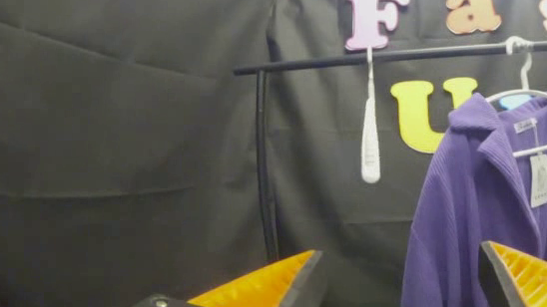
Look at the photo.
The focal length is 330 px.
Question: Let me check the distance from the point at <309, 148> to the point at <207, 186>.
a: 0.62 m b: 0.43 m
Answer: b

Question: Let me check the distance from the point at <182, 51> to the point at <387, 37>.
a: 0.31 m b: 0.83 m c: 0.51 m
Answer: b

Question: Let me check the distance from the point at <211, 52> to the point at <417, 180>.
a: 0.91 m b: 0.59 m
Answer: a

